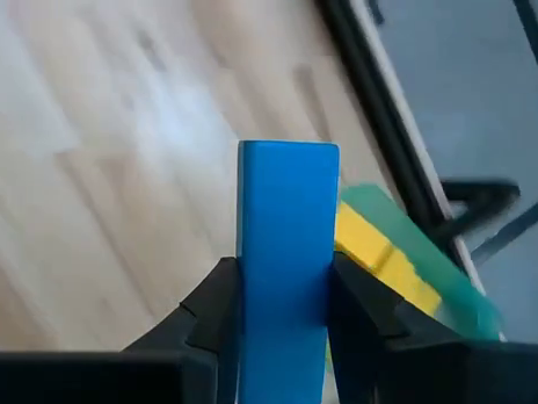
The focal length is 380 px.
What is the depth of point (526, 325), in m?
1.425
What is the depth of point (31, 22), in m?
0.272
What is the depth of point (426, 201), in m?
0.342
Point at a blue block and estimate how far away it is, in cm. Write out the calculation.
Location: (288, 170)
Endpoints: (243, 275), (327, 277)
Apparent size = √((327 − 243)² + (277 − 275)²) = 84 px
Physical size ≈ 2.1 cm
Depth = focal length × physical size ÷ apparent size = 380 × 2.1 ÷ 84 = 9.5 cm
